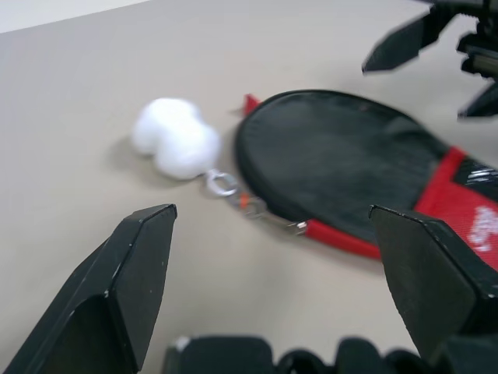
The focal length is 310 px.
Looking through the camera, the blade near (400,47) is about 9 inches away.
